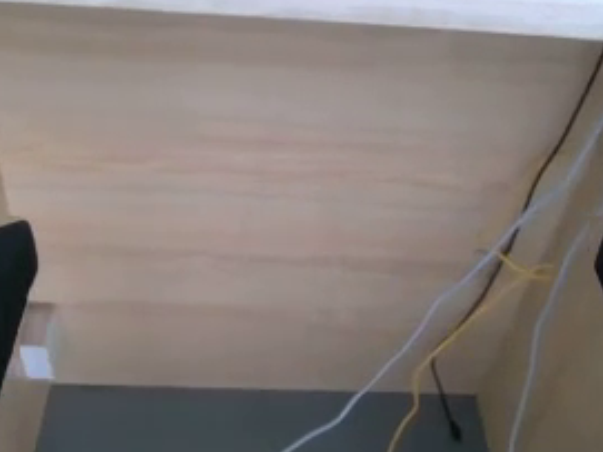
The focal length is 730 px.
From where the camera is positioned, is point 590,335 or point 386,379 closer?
point 590,335

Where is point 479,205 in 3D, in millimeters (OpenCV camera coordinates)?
(230, -21, 955)

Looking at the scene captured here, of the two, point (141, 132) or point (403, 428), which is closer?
point (141, 132)

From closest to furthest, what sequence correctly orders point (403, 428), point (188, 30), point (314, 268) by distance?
point (188, 30) < point (314, 268) < point (403, 428)

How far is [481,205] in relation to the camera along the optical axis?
0.955 metres

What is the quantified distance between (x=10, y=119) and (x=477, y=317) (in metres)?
0.700

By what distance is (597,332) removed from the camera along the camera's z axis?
875 mm

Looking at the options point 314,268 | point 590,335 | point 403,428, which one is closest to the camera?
point 590,335

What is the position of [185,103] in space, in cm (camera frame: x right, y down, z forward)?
(-12.7, -13.2, 81.9)

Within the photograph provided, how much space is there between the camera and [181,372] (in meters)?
1.156

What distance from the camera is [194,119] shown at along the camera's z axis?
0.833 meters

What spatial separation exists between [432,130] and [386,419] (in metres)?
0.521

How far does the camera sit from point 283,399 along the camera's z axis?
1.176 metres

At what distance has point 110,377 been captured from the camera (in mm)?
1148

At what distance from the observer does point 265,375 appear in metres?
1.170

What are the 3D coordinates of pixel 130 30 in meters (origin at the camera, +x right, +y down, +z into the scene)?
(-0.175, -0.198, 0.759)

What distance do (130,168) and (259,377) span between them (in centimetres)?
45.8

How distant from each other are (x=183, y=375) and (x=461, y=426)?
1.507 feet

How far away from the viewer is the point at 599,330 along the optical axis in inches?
34.49

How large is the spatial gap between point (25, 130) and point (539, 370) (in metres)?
0.736

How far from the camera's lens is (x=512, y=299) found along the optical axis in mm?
1068

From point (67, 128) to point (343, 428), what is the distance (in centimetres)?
63.9

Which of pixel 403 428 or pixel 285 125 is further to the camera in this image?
pixel 403 428
